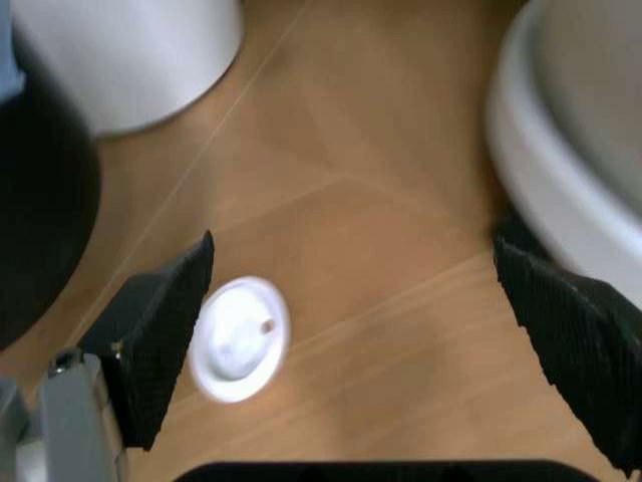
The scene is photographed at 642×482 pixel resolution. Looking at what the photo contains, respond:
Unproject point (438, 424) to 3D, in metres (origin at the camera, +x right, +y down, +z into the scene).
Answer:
(0.106, 0.117, 0.279)

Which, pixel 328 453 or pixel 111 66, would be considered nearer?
pixel 328 453

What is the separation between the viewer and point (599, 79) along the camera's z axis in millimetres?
246

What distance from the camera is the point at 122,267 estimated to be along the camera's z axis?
38.8cm

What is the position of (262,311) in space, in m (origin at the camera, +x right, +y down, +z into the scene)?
(-0.055, 0.051, 0.328)

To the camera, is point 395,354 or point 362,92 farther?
point 362,92

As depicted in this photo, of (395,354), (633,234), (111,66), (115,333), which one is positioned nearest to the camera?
(115,333)

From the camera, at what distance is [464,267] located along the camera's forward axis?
33.6 centimetres

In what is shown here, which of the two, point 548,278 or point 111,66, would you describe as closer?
point 548,278

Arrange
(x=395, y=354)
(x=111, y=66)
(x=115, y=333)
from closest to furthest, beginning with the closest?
(x=115, y=333)
(x=395, y=354)
(x=111, y=66)

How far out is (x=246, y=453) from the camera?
0.287m

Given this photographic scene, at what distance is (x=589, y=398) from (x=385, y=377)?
0.229m

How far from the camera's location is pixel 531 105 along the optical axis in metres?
0.291

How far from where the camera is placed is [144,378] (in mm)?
79

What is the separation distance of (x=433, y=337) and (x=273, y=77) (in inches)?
14.93

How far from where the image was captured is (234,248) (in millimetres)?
381

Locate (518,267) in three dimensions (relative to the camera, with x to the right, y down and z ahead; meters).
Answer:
(0.066, 0.006, 0.105)

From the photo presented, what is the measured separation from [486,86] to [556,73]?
172mm

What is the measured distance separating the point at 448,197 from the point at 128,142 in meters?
0.458

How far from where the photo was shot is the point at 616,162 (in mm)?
241

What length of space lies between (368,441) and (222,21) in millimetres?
472

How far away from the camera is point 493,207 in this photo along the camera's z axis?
1.195 feet

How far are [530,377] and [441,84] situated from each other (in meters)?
0.313
